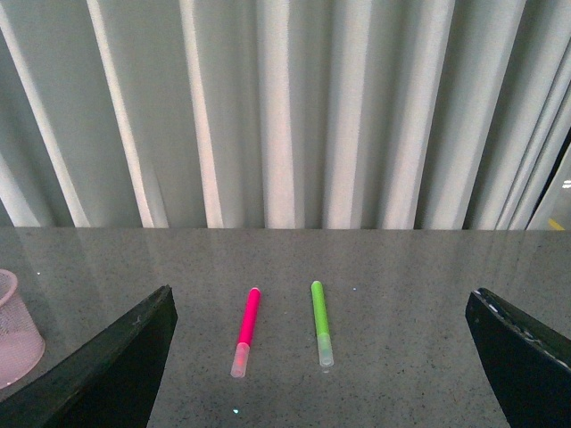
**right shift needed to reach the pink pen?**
no

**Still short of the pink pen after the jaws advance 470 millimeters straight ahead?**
no

